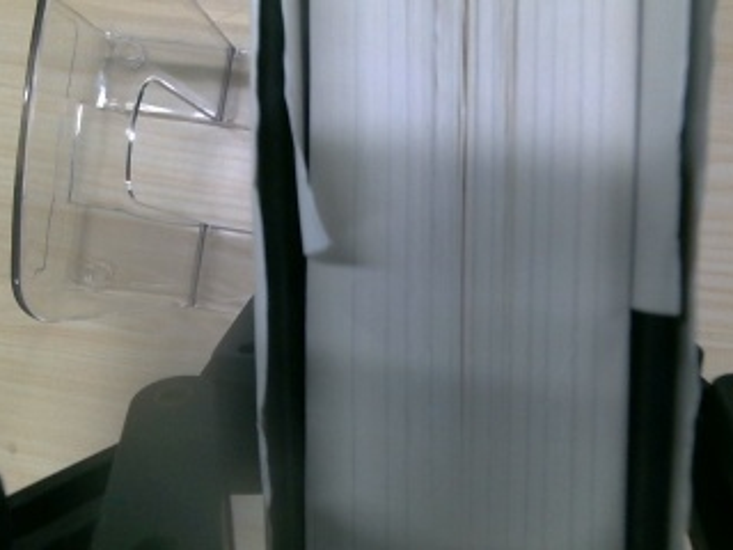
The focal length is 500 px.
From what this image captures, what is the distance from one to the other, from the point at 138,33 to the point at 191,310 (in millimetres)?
157

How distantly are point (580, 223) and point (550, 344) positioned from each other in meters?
0.02

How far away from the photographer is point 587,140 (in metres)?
0.07

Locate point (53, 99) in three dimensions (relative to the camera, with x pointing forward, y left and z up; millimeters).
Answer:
(289, 178, 100)

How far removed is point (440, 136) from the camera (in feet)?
0.22

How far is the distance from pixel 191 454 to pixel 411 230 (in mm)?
40

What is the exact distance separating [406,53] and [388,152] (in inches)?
0.53

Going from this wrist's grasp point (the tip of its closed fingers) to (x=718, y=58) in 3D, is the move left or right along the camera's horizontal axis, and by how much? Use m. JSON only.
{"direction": "right", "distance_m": 0.164}

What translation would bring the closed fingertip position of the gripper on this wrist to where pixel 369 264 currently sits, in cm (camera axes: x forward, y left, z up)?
(-4.3, 1.3, 0.8)

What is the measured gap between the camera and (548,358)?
67 mm

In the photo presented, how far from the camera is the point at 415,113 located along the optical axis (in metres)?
0.07

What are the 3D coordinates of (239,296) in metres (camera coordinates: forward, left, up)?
(0.276, 0.069, -0.012)

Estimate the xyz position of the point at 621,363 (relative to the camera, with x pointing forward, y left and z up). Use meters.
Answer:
(0.065, -0.034, -0.012)

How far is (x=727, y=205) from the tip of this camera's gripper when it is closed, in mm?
217

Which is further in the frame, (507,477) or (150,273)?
(150,273)

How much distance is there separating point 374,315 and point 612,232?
34 millimetres

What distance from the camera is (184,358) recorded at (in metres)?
0.28

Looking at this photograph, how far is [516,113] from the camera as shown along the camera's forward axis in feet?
0.21

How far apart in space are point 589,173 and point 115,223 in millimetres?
279

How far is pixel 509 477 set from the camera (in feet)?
0.22

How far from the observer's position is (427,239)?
0.07 meters

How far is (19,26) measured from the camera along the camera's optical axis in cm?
29.2

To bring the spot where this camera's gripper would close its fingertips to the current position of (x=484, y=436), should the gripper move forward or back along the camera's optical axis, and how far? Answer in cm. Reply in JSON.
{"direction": "back", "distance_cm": 4.4}

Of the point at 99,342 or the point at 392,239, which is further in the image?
the point at 99,342

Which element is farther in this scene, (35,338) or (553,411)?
(35,338)
